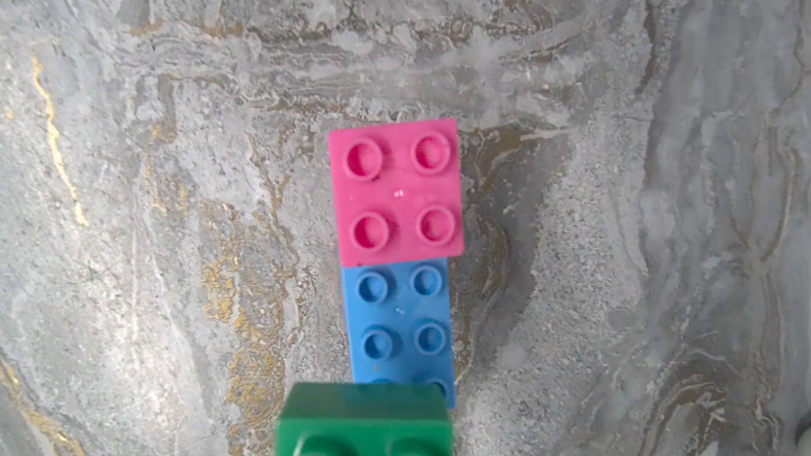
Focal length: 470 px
What would you say the width of the pink brick near (396, 164) is? Answer: About 3.1 cm.
The green brick near (363, 440) is how far from the camera? Answer: Depth: 7.9 cm.
What is the depth value of the blue brick near (396, 296)? Answer: It's roughly 12.2 cm from the lens.
